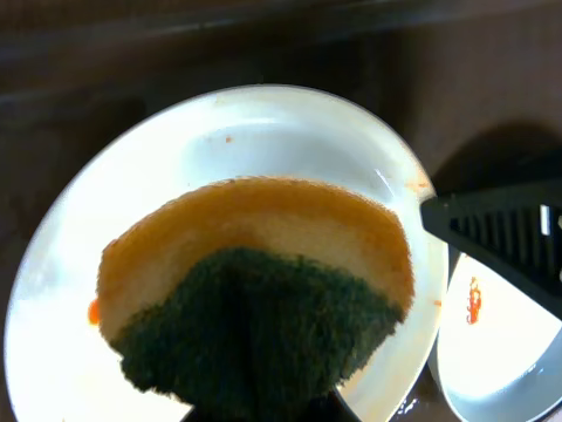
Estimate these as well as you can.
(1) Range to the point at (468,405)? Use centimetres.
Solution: 24.5 cm
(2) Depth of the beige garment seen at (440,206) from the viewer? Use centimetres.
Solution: no beige garment in view
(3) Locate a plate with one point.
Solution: (214,140)
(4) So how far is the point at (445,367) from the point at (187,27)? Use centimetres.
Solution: 23.2 cm
